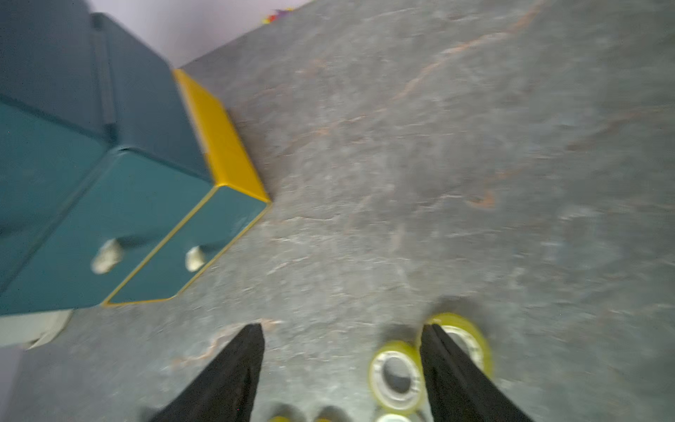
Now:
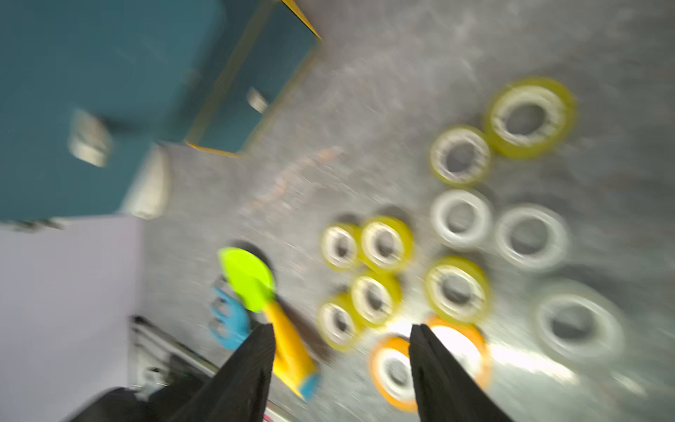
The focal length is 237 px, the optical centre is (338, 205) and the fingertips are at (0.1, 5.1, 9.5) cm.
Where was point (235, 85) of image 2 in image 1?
[167, 246]
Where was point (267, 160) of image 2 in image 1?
[202, 313]
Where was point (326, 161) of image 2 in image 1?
[266, 332]
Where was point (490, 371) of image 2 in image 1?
out of view
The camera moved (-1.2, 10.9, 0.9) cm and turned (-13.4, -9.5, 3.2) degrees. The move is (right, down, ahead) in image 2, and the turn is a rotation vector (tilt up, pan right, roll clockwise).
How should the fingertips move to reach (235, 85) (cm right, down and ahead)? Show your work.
Same point in image 1: (167, 246)
Lens distortion: small, but non-square pixels can throw off triangulation
Depth by eye ≈ 25.4 cm
Right of the camera ≈ -11.0 cm
Down from the camera ≈ -12.0 cm
Offset = (right, down, depth) − fingertips = (-11.0, -12.0, 25.4) − (0.1, 5.1, 9.5) = (-11.1, -17.1, 15.9) cm
Between the fingers? no
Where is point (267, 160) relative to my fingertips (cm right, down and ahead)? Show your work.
Same point in image 1: (202, 313)
Lens distortion: small, but non-square pixels can throw off triangulation
Depth by eye ≈ 30.9 cm
Right of the camera ≈ -9.2 cm
Down from the camera ≈ -5.5 cm
Offset = (right, down, depth) − fingertips = (-9.2, -5.5, 30.9) − (0.1, 5.1, 9.5) = (-9.3, -10.6, 21.4) cm
Between the fingers? no
